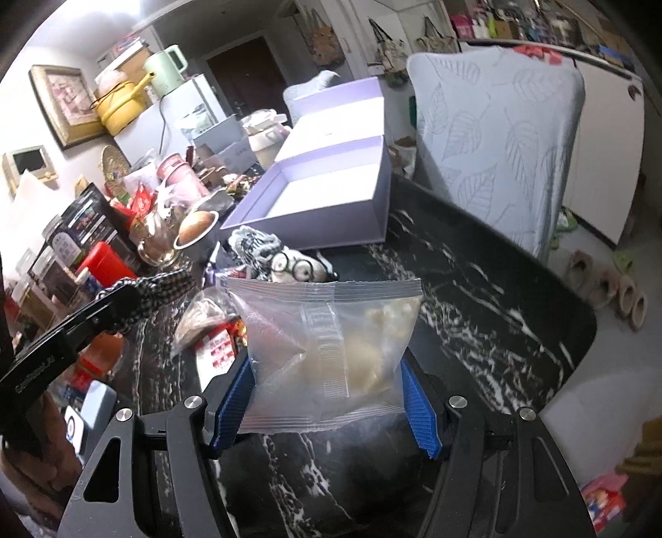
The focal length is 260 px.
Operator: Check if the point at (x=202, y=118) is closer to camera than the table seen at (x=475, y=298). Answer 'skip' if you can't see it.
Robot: No
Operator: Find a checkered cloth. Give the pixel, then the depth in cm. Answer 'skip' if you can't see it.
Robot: (x=164, y=289), 16.3 centimetres
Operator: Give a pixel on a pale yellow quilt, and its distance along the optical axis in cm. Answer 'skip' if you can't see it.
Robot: skip
